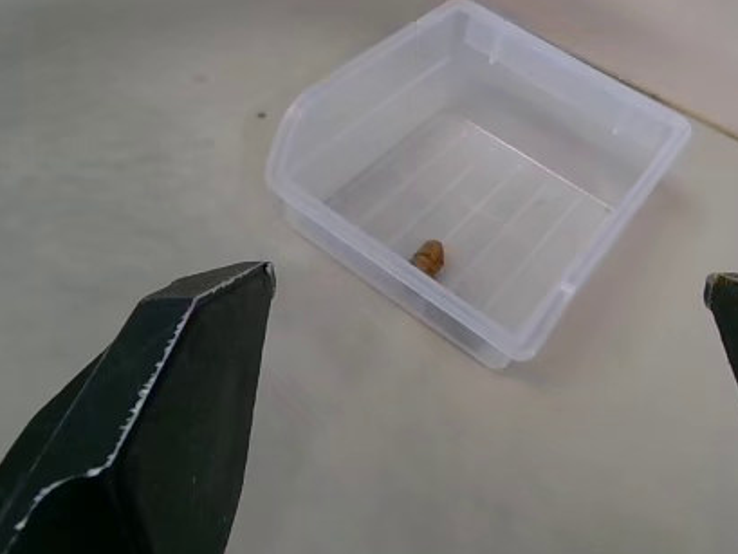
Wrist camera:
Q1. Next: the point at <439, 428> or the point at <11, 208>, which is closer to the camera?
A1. the point at <439, 428>

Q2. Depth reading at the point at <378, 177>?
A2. approximately 0.274 m

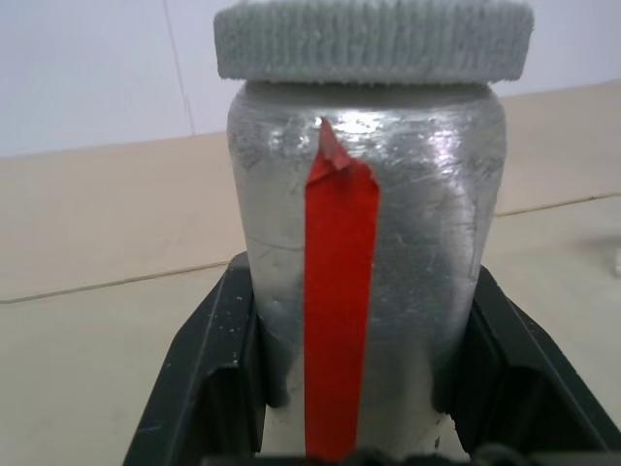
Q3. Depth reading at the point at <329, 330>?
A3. approximately 0.058 m

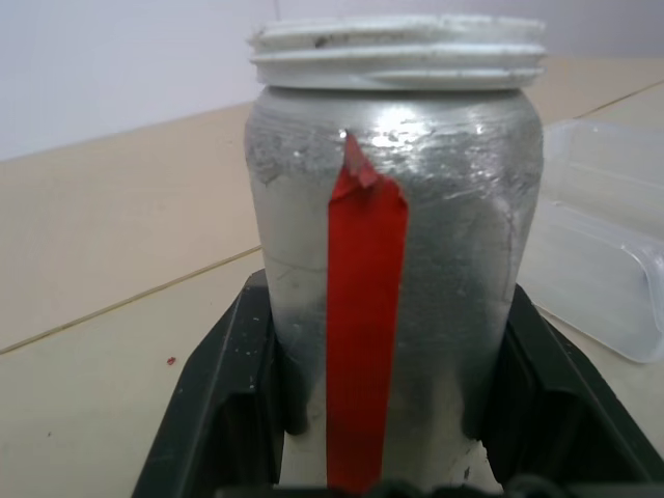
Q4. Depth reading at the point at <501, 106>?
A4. approximately 0.057 m

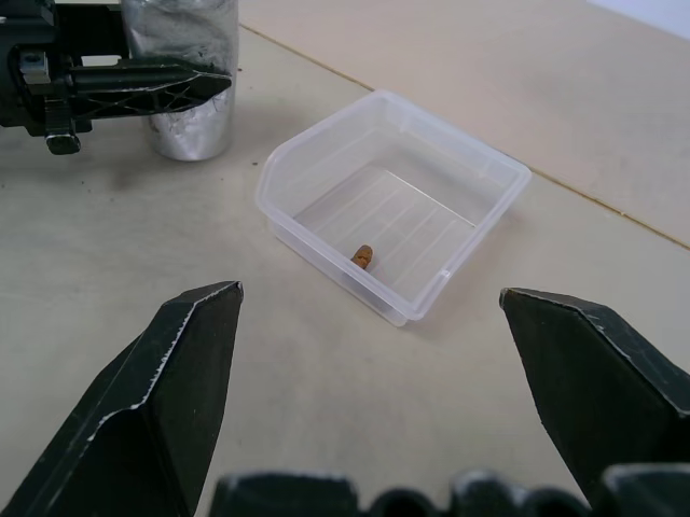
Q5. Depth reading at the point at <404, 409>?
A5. approximately 0.188 m

